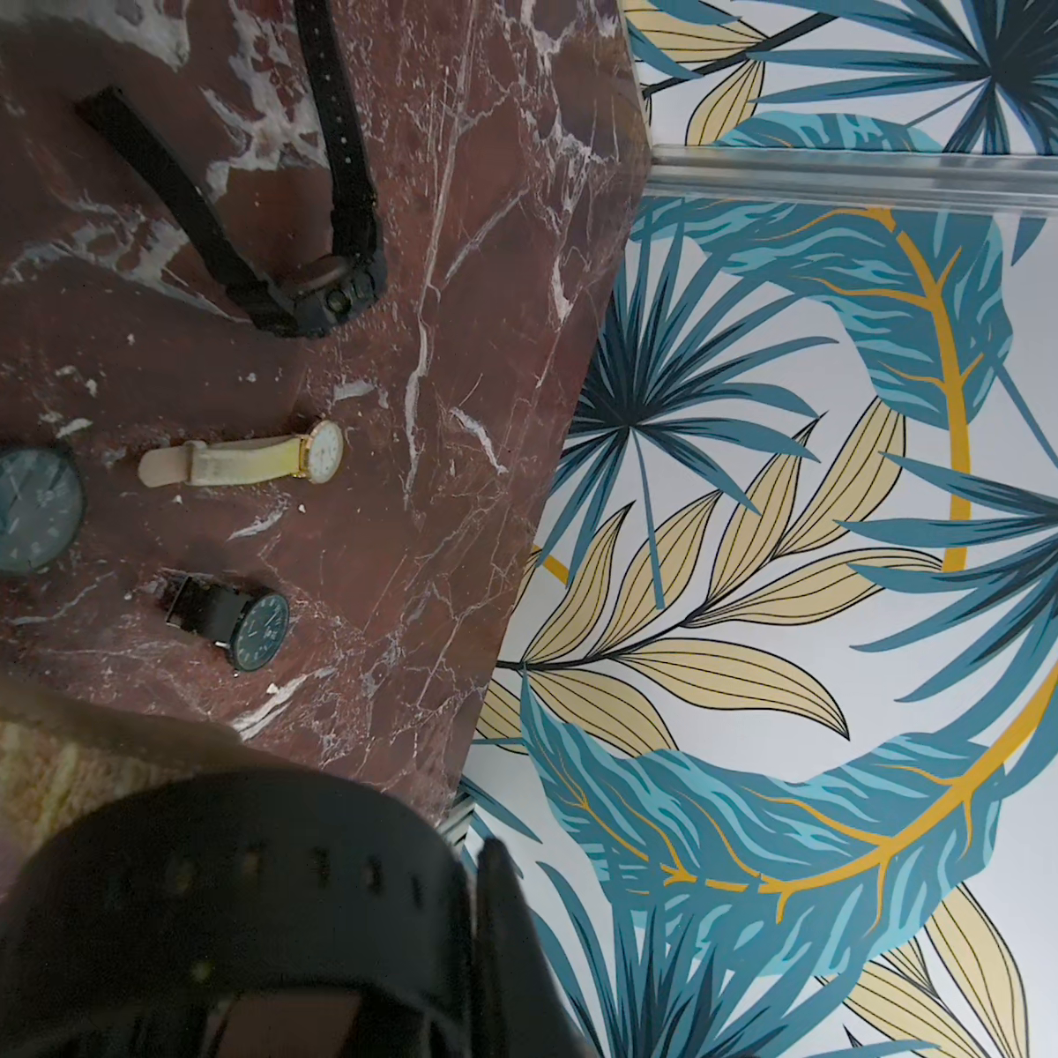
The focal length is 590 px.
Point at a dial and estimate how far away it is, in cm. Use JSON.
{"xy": [20, 509], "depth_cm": 18.8}
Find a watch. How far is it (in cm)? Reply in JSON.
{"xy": [256, 460], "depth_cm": 26.1}
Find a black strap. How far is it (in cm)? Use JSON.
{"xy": [302, 306], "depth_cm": 22.7}
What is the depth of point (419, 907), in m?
0.07
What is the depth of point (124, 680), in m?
0.25
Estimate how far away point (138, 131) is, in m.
0.18
